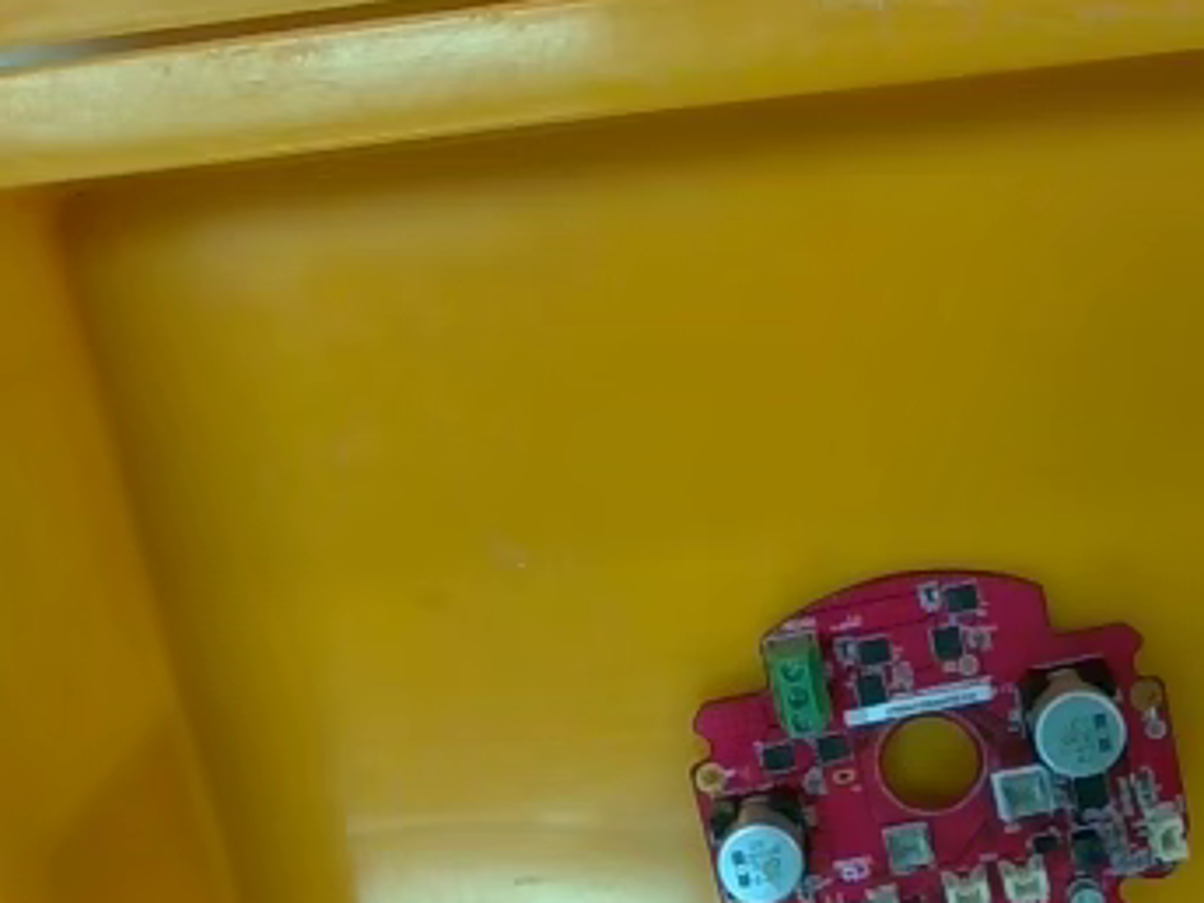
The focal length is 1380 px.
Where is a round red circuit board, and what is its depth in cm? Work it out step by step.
Position in the image: (929, 789)
Edges: (713, 853), (1171, 738)
Apparent span = √((1171 − 713)² + (853 − 738)²) = 472 px
Actual span ≈ 8.9 cm
Depth = focal length × actual span / apparent span = 1380 × 8.9 / 472 = 26.0 cm
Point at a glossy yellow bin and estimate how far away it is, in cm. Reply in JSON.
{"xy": [694, 29], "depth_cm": 17.1}
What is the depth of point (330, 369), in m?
0.25
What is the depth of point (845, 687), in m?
0.26
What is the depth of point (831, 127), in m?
0.23
